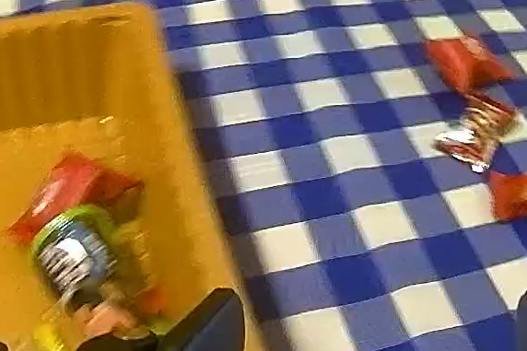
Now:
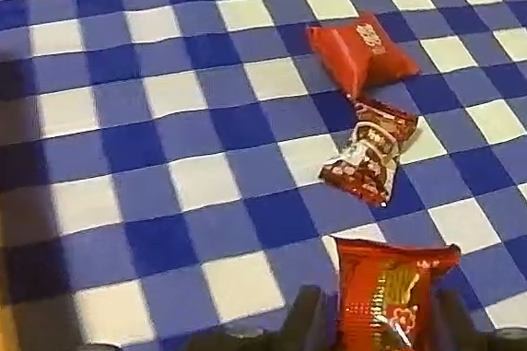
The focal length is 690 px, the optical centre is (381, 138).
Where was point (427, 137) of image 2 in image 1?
[523, 125]
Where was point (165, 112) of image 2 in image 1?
[315, 107]
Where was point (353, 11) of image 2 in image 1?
[458, 32]
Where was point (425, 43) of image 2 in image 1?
[517, 55]
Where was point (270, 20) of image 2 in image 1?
[392, 40]
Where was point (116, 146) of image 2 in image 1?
[280, 131]
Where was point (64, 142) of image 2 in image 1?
[237, 128]
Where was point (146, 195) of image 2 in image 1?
[307, 164]
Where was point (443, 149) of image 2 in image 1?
out of view
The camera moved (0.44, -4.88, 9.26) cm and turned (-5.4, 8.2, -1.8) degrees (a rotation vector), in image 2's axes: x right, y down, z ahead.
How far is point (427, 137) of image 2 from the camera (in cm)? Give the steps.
Same point in image 1: (523, 125)
Lens distortion: small
Corrected for the turn = (523, 125) rotated by (5.4, -8.2, 1.8) degrees = (424, 63)
Parallax in y = 63 - 137 = -74 px
Pixels from centre = 63 - 138 = -75 px
Depth = (focal length · move down - pixels from centre · move ahead) / parallax = (690 · (-4.88) - (-75) · 9.26) / (-74) = (-3367.2 - (-694.5)) / (-74) = -2672.7 / (-74) = 36.1 cm
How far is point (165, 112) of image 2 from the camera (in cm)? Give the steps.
Same point in image 1: (315, 107)
Lens distortion: too large to triangulate
Depth by eye ≈ 32.2 cm
